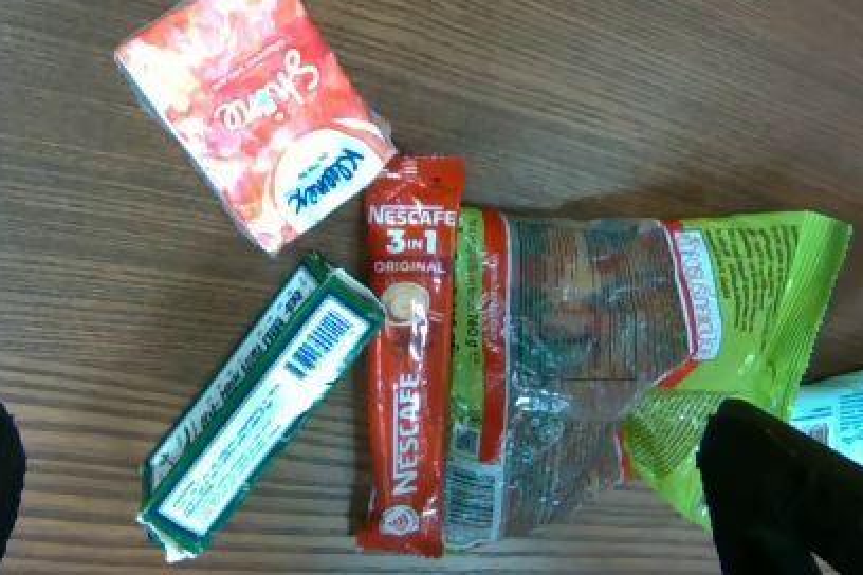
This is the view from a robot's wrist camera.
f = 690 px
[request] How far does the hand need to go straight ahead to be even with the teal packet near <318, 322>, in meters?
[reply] Approx. 0.101 meters.
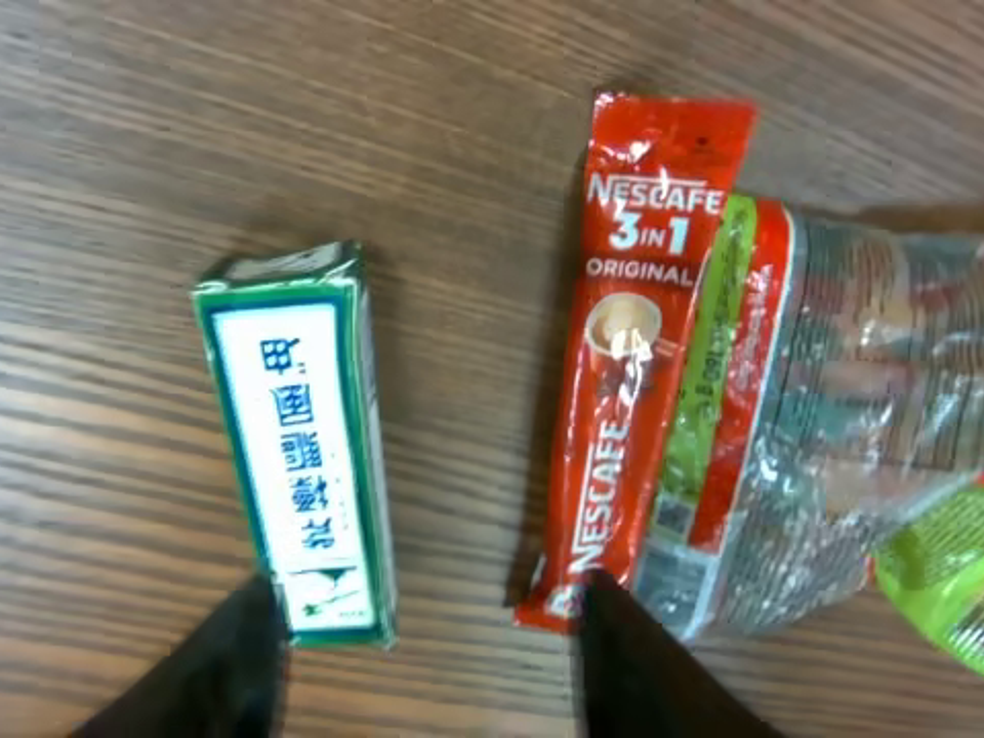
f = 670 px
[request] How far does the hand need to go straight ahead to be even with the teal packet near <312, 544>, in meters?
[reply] Approx. 0.040 meters.
